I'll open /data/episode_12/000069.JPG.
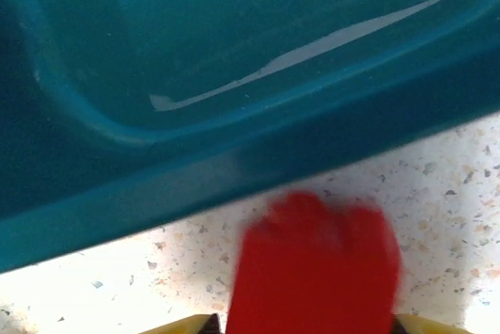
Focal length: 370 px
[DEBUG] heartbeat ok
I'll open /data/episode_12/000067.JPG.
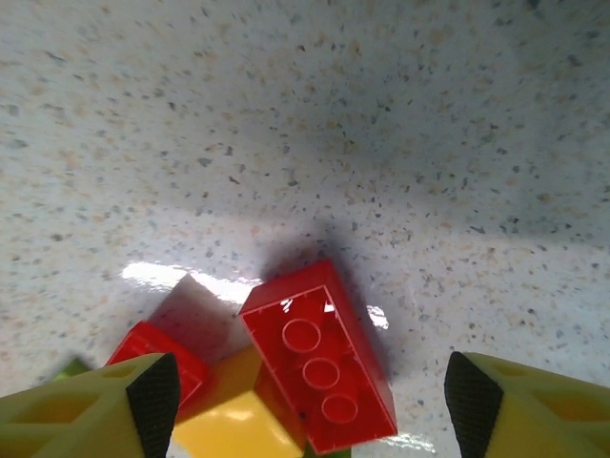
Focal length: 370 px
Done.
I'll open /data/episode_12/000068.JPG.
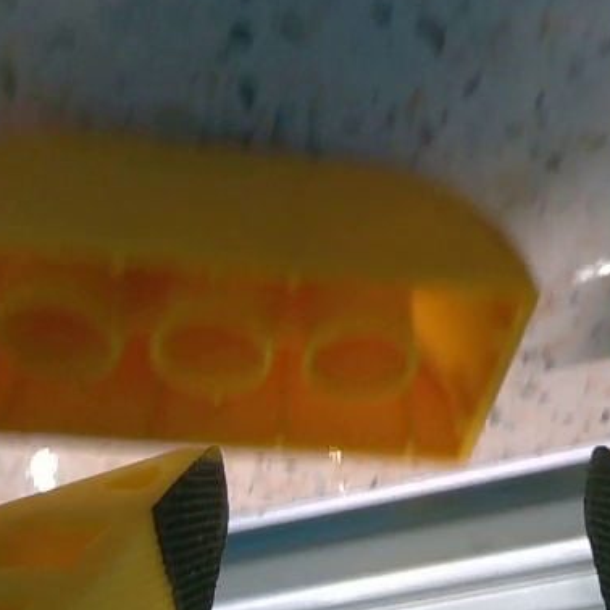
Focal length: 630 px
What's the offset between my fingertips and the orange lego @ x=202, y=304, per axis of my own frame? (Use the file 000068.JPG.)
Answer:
2.1 cm left, 3.8 cm up, 1.3 cm back
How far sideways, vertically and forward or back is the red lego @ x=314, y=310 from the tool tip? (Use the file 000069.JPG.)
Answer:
0.3 cm right, 1.3 cm up, 0.5 cm back
